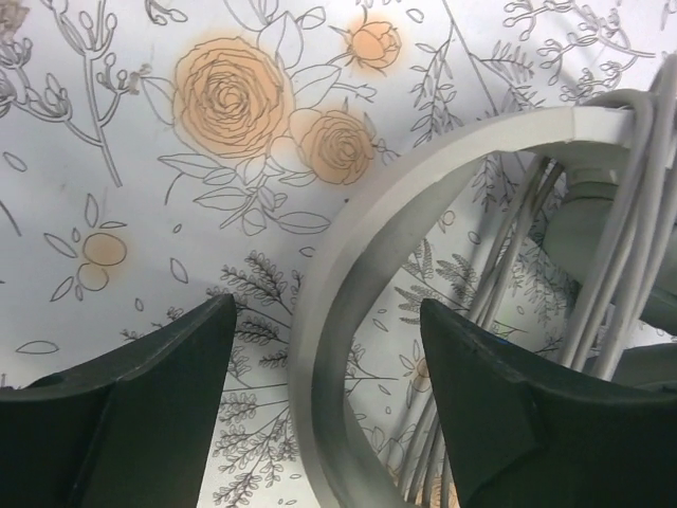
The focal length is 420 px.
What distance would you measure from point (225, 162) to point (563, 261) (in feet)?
0.482

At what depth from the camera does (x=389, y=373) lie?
0.596ft

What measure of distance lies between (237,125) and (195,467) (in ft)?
0.351

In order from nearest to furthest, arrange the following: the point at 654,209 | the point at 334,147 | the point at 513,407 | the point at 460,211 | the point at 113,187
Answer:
the point at 513,407
the point at 654,209
the point at 113,187
the point at 334,147
the point at 460,211

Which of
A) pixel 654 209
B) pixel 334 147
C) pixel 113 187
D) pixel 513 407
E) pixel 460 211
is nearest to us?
pixel 513 407

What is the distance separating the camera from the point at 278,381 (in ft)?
0.543

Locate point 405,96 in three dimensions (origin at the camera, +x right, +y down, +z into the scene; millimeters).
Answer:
(29, -62, 159)

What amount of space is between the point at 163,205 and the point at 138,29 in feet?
0.180

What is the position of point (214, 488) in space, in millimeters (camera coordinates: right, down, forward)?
(-47, 93, 166)

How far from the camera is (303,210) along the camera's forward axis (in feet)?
0.509

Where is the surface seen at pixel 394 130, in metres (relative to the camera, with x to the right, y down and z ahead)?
(0.025, -0.049, 0.161)

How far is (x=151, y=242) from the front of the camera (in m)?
0.141

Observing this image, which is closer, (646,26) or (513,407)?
(513,407)

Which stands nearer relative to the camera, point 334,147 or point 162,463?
point 162,463

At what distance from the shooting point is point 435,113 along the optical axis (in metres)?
0.165

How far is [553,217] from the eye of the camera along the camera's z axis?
7.10 inches

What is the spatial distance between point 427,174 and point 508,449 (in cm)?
6.6

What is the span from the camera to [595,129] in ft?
0.376

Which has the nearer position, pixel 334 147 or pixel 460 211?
pixel 334 147

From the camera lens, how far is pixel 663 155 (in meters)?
0.108

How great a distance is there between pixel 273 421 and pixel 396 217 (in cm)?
10.4

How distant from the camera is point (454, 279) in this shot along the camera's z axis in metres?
0.183

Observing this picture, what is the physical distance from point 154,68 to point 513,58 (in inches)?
5.51
